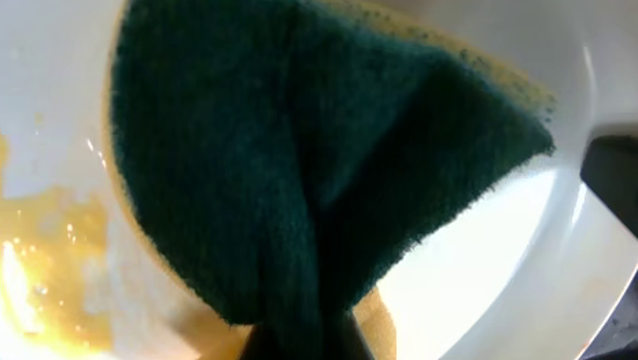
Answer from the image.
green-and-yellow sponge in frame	yes
